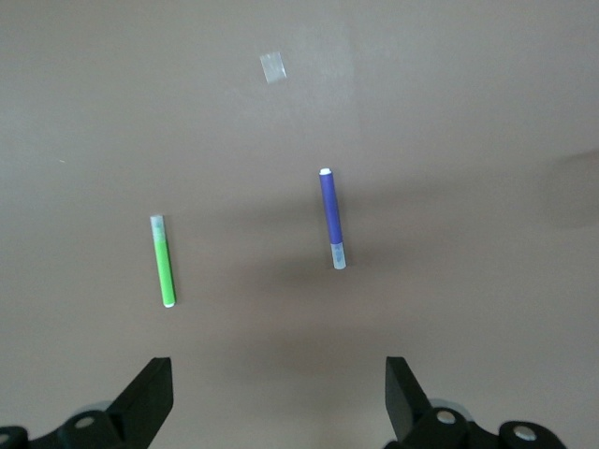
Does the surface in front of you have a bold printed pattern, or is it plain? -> It's plain, with no bold printed pattern.
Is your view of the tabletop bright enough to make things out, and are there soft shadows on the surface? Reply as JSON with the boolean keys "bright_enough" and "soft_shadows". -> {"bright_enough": true, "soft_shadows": true}
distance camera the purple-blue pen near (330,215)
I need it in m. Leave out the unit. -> 0.462
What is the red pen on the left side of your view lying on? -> The pen on the left is green, not red, and it's lying on a plain greyish surface.
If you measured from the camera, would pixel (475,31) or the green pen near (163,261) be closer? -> pixel (475,31)
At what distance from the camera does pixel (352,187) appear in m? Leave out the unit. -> 0.459
